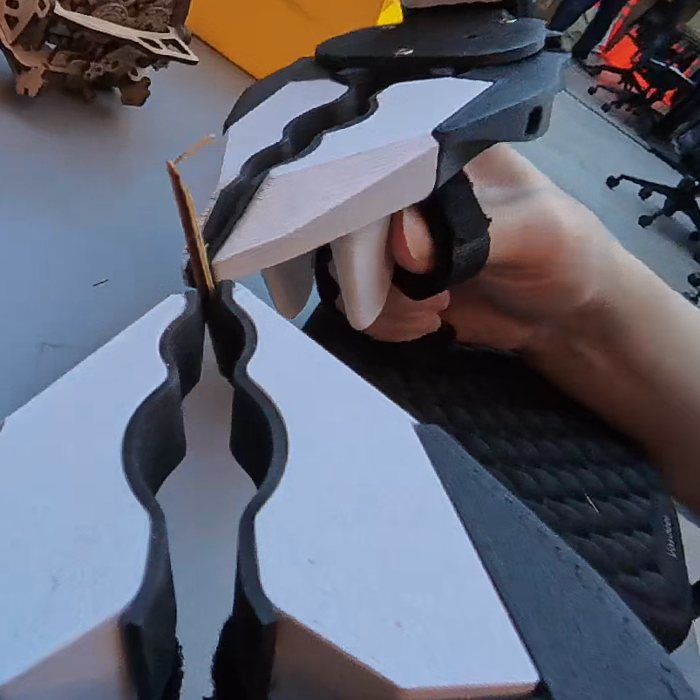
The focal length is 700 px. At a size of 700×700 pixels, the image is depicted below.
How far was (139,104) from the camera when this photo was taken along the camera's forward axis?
0.318 meters

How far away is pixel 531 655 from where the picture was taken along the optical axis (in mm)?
71

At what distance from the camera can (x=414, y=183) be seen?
0.175 m

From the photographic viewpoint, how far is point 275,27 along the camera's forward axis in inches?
16.85

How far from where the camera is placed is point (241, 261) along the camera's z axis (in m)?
0.149

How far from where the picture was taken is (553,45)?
23.5 cm

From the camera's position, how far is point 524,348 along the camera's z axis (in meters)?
0.323

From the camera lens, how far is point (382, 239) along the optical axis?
7.73 inches
